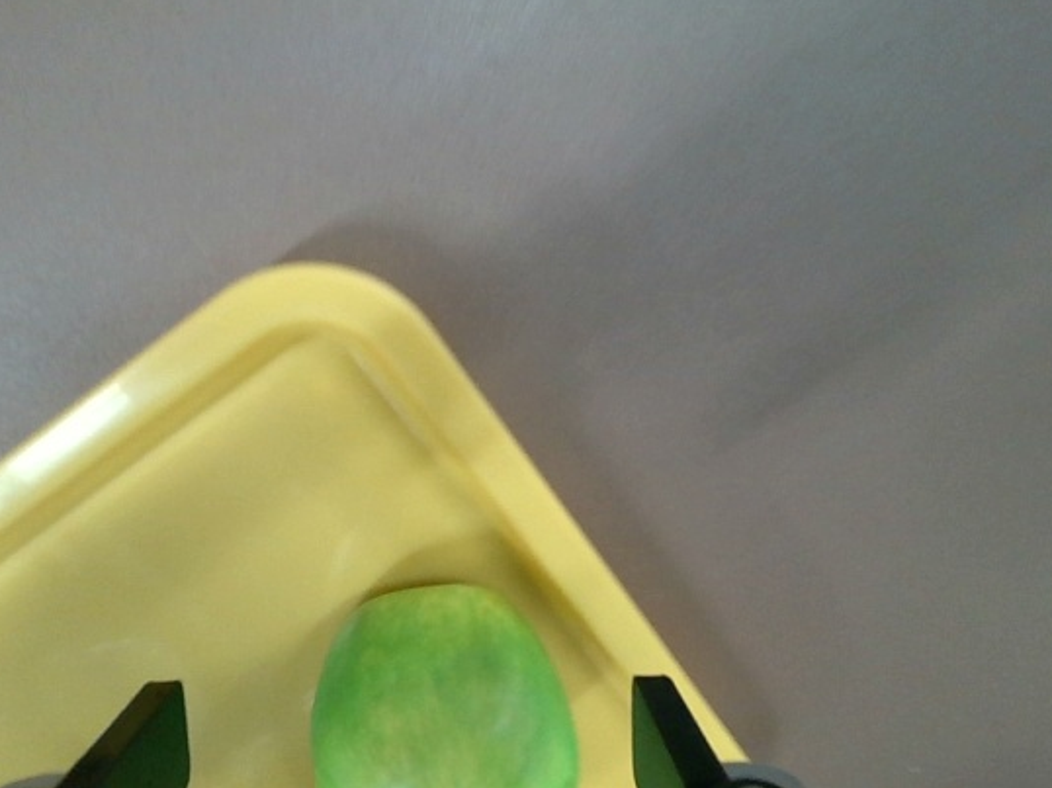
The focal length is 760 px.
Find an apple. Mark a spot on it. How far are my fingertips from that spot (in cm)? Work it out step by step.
Where the fingertips would meet: pixel (410, 693), depth ≈ 16.4 cm
Apple: pixel (446, 728), depth ≈ 19.0 cm
Ahead = object depth - fingertip depth = 19.0 - 16.4 = 2.6 cm
Right of the fingertips ≈ 0.7 cm
Down from the fingertips ≈ 1.9 cm
Distance = √(ahead² + right² + down²) = √(2.6² + 0.7² + 1.9²) = 3.3 cm
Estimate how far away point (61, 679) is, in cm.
24.7
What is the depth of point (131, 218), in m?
0.207
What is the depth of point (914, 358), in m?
0.244
